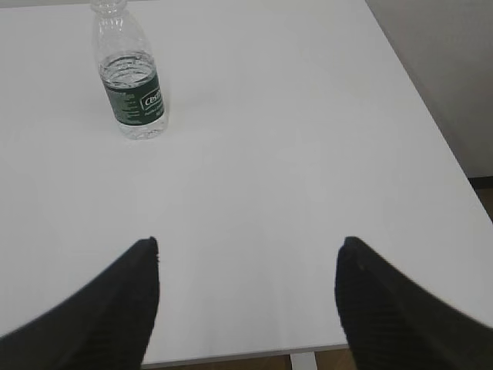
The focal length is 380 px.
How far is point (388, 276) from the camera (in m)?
0.090
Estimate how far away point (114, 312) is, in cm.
8.2
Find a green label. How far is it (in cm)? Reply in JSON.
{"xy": [137, 105], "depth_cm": 41.9}
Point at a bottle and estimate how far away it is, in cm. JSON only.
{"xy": [120, 44], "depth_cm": 37.8}
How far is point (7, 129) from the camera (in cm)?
47.3
